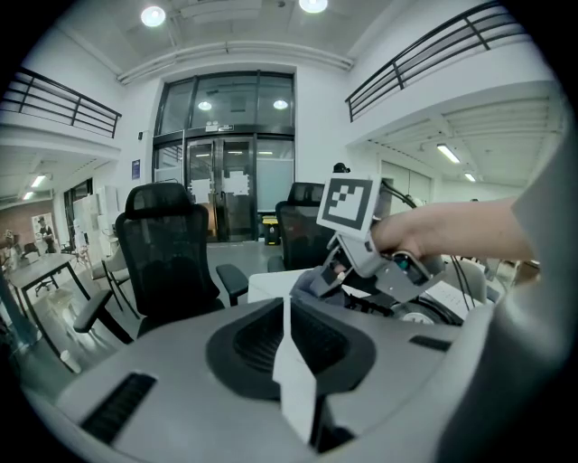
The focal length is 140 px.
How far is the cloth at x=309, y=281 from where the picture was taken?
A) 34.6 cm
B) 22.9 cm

B) 22.9 cm

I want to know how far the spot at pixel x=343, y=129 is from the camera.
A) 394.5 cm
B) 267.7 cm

B) 267.7 cm

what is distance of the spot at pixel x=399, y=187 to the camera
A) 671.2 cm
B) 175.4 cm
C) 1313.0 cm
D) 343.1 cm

D) 343.1 cm

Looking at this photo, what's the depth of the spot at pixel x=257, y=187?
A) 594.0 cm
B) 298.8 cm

B) 298.8 cm

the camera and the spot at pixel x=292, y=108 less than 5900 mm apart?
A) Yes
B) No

A) Yes

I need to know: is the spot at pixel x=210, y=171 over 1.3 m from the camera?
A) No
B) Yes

B) Yes

